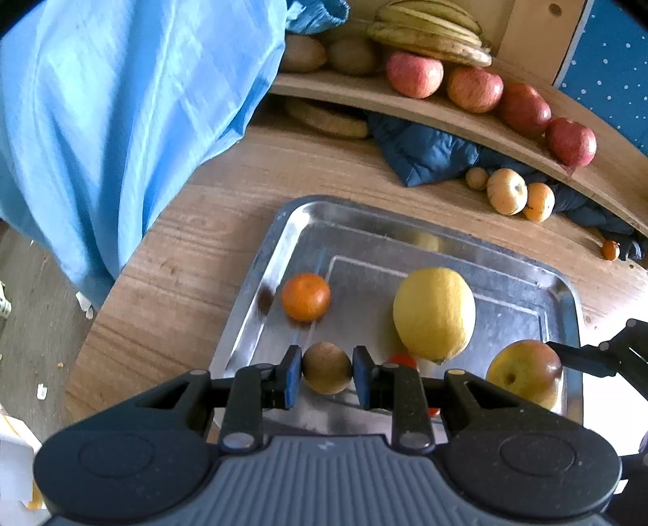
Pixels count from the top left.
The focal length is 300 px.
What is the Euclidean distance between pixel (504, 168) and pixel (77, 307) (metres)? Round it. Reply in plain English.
Going straight from pixel (504, 168) to pixel (77, 307) covers 1.29 metres.
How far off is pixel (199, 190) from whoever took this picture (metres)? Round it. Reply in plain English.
Pixel (199, 190) has a depth from the camera of 0.27 metres.
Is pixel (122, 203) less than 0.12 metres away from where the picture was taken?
no
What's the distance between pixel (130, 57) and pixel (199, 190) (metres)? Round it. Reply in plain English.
Pixel (130, 57) and pixel (199, 190) are 0.15 metres apart.
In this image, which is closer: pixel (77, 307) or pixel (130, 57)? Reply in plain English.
Of pixel (77, 307) and pixel (130, 57), the lower depth value goes to pixel (130, 57).
